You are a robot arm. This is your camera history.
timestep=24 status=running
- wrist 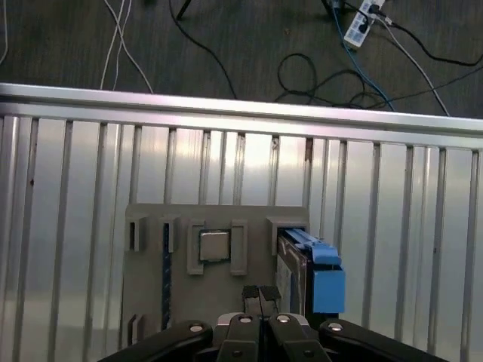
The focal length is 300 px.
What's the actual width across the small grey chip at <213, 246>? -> 3.2 cm.
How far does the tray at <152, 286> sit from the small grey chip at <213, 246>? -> 8.4 cm.
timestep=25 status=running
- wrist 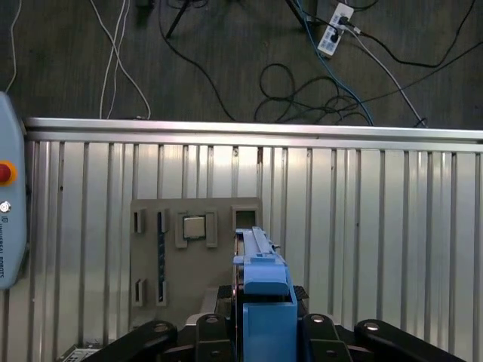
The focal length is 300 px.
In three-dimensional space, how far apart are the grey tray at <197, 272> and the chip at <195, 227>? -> 7.3 cm.
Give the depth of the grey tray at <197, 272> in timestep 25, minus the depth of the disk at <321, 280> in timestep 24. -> 28.4 cm.
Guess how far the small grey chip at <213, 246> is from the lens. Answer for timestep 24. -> 32.8 cm.
